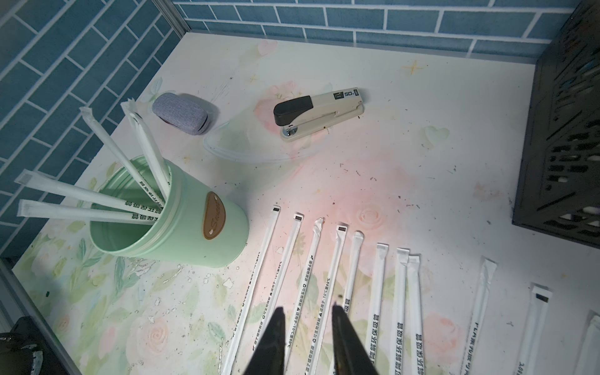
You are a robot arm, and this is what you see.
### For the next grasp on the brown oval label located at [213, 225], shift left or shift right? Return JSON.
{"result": "left"}

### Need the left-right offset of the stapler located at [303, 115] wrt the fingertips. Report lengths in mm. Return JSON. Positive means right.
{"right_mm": -2}

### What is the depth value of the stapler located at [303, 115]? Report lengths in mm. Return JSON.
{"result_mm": 351}

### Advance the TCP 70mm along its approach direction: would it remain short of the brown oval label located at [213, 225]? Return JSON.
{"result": true}

